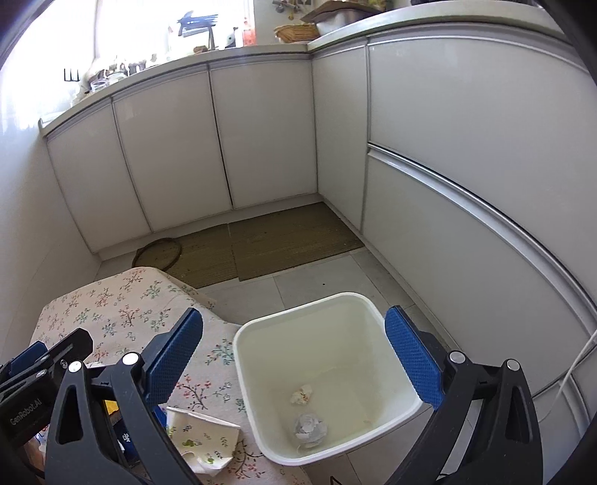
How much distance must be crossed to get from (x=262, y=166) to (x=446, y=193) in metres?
0.748

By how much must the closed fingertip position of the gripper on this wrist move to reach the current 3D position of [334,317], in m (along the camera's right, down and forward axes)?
(0.069, 0.084, 0.250)

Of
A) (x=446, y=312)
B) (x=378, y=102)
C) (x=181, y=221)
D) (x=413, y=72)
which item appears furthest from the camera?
(x=181, y=221)

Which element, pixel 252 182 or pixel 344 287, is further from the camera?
pixel 252 182

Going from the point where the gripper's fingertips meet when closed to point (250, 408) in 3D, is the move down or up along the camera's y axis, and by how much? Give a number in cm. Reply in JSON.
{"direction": "down", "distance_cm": 16.4}

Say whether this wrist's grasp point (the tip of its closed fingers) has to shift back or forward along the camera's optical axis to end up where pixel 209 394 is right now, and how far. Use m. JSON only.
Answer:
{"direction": "forward", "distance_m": 0.117}

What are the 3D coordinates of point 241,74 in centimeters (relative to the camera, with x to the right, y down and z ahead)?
(-20.1, -66.0, 67.8)

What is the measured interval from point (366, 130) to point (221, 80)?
1.874 feet

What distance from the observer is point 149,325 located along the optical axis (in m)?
0.337

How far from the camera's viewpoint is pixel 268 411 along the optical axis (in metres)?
0.328

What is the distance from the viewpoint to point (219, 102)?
723 mm

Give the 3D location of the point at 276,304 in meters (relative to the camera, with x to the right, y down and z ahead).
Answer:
(-0.055, 0.178, 0.699)

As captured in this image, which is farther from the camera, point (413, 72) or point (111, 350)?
point (413, 72)

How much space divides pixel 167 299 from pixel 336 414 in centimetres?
42.6

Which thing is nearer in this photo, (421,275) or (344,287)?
(421,275)

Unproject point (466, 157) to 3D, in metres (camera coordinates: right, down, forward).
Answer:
(0.316, -0.165, 0.310)

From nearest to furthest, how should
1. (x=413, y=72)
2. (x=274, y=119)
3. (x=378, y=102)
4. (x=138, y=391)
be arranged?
(x=138, y=391)
(x=413, y=72)
(x=378, y=102)
(x=274, y=119)

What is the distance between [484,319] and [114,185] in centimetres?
129.7

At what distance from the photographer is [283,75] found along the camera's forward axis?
726 mm

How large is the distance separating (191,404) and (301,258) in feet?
2.185

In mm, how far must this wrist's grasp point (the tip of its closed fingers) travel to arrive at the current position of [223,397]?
216

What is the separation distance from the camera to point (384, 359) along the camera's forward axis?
1.066 feet

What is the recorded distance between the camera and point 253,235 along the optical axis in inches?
38.93

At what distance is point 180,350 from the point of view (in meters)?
0.081

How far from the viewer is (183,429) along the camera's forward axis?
172 mm

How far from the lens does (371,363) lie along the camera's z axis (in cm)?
36.8

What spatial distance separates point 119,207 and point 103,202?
0.291 feet
